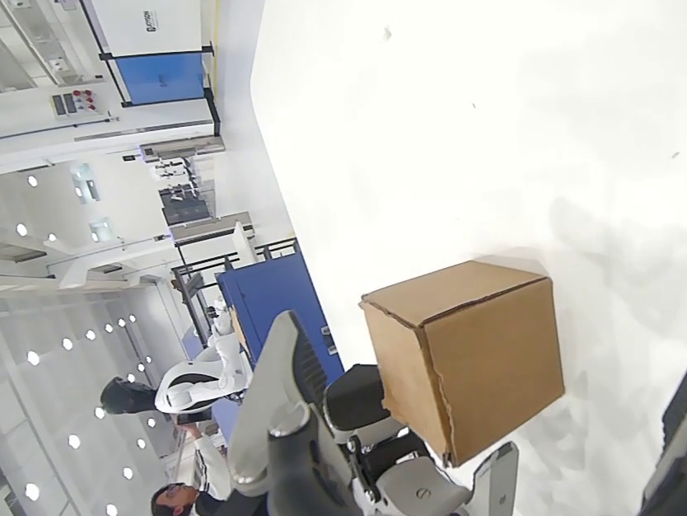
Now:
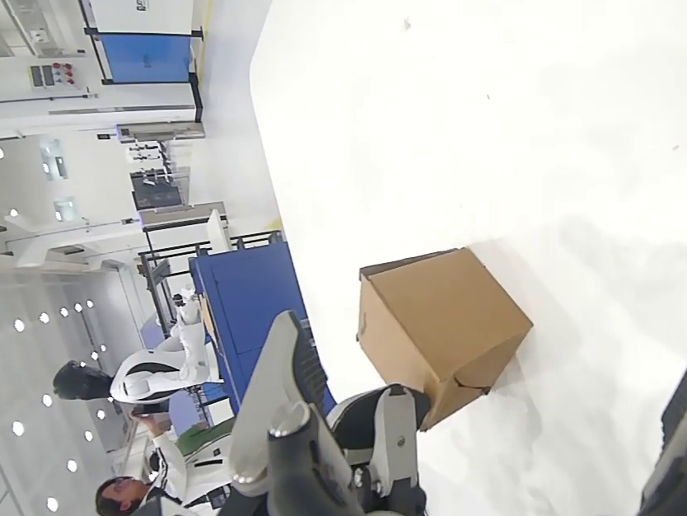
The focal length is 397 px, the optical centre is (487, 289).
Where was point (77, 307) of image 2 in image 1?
[121, 322]
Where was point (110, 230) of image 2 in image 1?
[145, 247]
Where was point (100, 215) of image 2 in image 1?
[134, 233]
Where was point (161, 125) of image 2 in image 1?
[182, 142]
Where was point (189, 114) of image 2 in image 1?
[208, 128]
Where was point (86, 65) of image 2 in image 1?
[105, 90]
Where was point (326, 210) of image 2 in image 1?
[333, 223]
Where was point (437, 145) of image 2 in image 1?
[429, 157]
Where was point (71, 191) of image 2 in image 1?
[104, 212]
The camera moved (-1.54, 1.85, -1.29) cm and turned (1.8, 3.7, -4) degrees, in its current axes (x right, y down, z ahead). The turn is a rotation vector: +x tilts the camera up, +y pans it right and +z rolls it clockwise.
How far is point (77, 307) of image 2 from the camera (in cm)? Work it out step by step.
In image 1: (121, 322)
Lens distortion: too large to triangulate
Depth ≈ 458.1 cm
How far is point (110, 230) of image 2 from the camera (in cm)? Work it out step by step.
In image 1: (145, 247)
Lens distortion: too large to triangulate
Depth ≈ 478.4 cm
